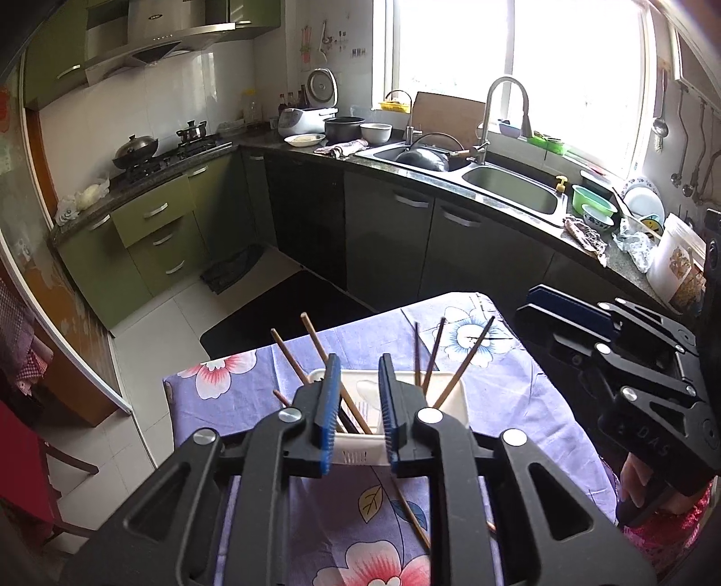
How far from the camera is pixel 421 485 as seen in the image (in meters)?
0.291

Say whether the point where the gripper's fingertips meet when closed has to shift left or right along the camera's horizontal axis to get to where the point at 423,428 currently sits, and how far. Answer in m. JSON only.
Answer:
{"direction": "right", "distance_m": 0.019}

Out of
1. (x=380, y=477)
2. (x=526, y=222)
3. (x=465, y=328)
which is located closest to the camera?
(x=380, y=477)

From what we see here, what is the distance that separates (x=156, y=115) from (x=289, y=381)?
6.694 feet

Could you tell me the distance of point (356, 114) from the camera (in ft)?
4.084

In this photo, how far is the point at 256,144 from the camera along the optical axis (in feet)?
4.297

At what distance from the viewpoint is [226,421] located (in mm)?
352

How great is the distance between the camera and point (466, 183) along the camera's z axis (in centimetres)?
80.6

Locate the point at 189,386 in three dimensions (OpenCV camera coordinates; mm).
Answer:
(-283, 154, 388)

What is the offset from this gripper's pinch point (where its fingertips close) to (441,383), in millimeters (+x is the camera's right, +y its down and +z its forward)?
(80, 49, 118)

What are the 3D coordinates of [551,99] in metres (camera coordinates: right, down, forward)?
(0.880, -0.890, 0.786)

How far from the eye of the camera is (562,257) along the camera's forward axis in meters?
0.607

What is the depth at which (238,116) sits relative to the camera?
1.726 m

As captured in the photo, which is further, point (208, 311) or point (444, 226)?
point (208, 311)

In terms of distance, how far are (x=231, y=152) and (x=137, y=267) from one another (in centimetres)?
88.9

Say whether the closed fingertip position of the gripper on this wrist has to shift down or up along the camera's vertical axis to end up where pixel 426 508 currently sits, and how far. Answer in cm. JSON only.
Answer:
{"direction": "down", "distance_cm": 23.4}

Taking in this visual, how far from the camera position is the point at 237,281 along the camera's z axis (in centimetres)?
167.7

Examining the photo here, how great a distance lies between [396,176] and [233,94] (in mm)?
1753

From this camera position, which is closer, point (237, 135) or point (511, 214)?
point (511, 214)

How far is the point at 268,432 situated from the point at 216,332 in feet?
4.963

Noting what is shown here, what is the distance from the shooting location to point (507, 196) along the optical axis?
3.216 feet

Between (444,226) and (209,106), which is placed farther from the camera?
(209,106)

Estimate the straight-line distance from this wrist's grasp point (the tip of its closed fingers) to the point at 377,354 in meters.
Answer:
0.322

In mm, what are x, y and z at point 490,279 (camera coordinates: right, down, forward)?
(428, -51, 828)

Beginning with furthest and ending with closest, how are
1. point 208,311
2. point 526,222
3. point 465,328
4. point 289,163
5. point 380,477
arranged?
point 208,311, point 289,163, point 526,222, point 465,328, point 380,477

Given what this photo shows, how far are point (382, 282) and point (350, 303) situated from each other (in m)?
0.339

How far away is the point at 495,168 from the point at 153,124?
209.7 centimetres
